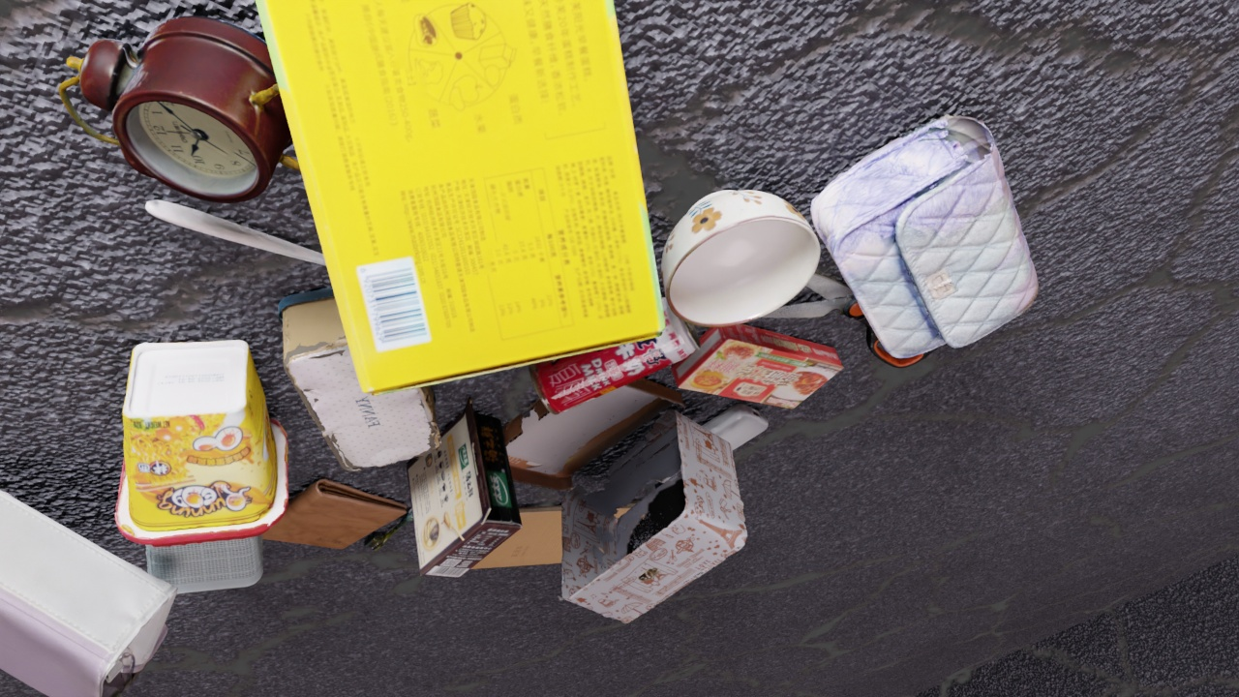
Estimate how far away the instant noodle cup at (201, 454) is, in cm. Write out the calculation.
Edge pixels: (201, 342), (201, 541)
Actual size ≈ 14.5 cm
Apparent size = 541 - 342 = 199 px
Focal length ≈ 890 px
Distance = focal length · actual size / apparent size = 890 · 14.5 / 199 = 64.8 cm
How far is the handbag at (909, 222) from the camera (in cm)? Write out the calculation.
Edge pixels: (883, 146), (989, 334)
Actual size ≈ 16.6 cm
Apparent size = √((989 - 883)² + (334 - 146)²) = 216 px
Distance = focal length · actual size / apparent size = 890 · 16.6 / 216 = 68.4 cm
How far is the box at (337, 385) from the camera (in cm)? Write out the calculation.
Edge pixels: (307, 290), (409, 460)
Actual size ≈ 14.9 cm
Apparent size = √((409 - 307)² + (460 - 290)²) = 198 px
Distance = focal length · actual size / apparent size = 890 · 14.9 / 198 = 67.0 cm
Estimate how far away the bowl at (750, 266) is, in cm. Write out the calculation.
Edge pixels: (661, 257), (819, 257)
Actual size ≈ 11.4 cm
Apparent size = 819 - 661 = 158 px
Distance = focal length · actual size / apparent size = 890 · 11.4 / 158 = 64.2 cm
